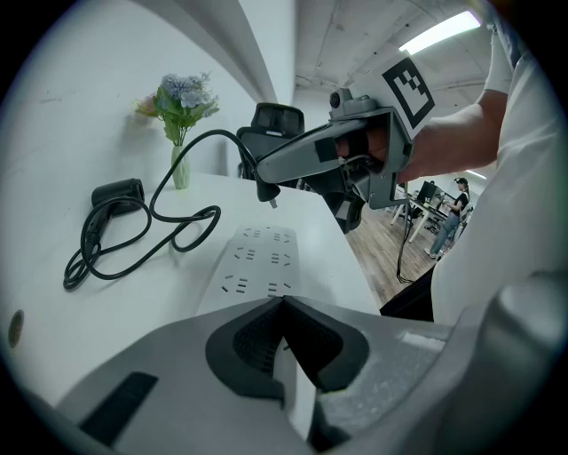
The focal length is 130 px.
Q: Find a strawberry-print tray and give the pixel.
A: Not in view
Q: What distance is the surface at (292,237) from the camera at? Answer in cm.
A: 19.6 centimetres
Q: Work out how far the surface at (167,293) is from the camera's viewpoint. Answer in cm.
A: 11.7 centimetres
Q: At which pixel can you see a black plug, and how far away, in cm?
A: (264,189), 13.8 centimetres
